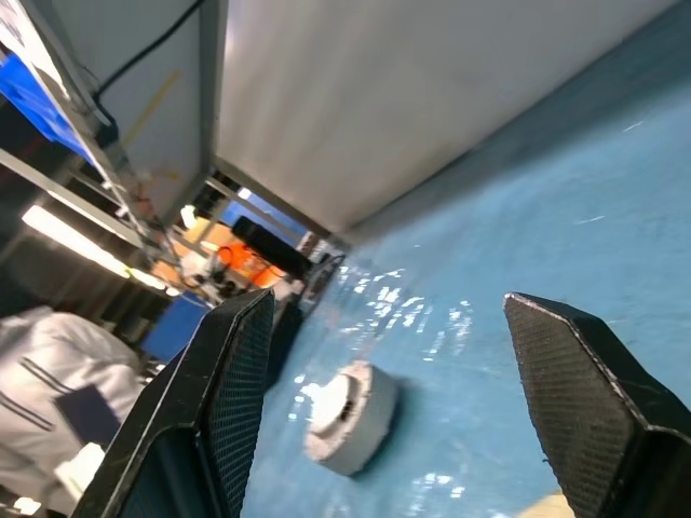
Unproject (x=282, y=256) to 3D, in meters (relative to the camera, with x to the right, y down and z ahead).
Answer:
(-0.147, -0.012, 1.059)

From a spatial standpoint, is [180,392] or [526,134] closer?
[180,392]

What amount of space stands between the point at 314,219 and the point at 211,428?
103.3cm

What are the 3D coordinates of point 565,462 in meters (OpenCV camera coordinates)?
(0.041, 0.037, 0.078)

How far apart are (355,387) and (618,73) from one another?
0.354 meters

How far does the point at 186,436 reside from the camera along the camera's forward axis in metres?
0.060

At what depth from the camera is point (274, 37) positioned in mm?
606

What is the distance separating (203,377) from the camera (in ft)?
0.220

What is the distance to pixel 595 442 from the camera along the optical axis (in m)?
0.069

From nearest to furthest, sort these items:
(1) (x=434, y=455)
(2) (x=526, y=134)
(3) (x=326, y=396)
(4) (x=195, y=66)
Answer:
1. (1) (x=434, y=455)
2. (3) (x=326, y=396)
3. (2) (x=526, y=134)
4. (4) (x=195, y=66)

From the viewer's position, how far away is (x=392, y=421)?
13.72 inches

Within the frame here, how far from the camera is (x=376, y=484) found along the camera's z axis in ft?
1.025

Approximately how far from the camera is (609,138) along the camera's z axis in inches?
12.76

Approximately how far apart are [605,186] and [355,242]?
0.634 meters

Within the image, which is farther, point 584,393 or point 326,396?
point 326,396

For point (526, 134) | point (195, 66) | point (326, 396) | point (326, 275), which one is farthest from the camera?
point (326, 275)

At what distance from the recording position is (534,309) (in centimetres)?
9.1

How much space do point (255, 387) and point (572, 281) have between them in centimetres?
24.2

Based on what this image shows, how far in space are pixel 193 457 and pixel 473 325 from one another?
0.973 feet

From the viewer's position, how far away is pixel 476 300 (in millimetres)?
348

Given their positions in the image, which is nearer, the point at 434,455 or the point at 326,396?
the point at 434,455

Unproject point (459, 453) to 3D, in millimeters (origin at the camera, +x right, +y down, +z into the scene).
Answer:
(71, 116, 256)

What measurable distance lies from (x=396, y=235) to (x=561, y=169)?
0.333m
